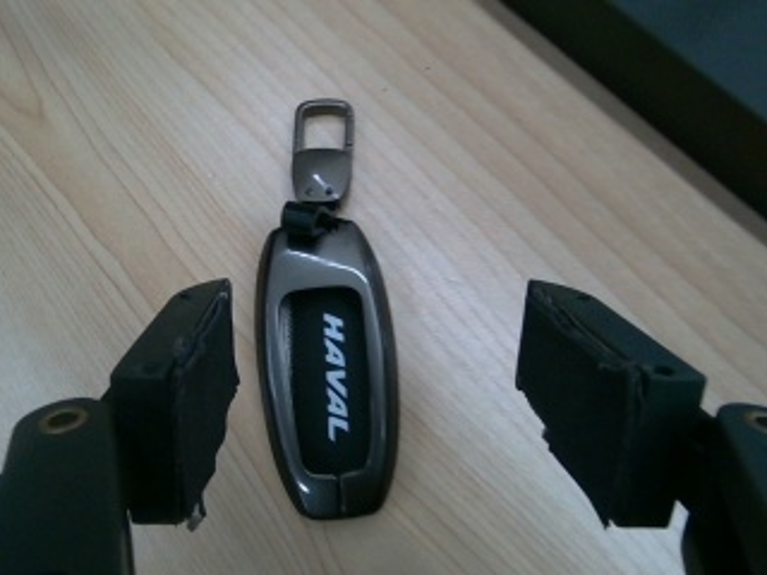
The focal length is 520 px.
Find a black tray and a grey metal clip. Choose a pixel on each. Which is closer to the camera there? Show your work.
Black tray: pixel (737, 97), depth ≈ 15.4 cm
Grey metal clip: pixel (324, 149), depth ≈ 17.9 cm
Compare the depths: 15.4 < 17.9
Closer: black tray
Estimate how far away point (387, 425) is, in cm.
15.1
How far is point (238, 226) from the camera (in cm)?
18.2
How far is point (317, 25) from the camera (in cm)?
20.2
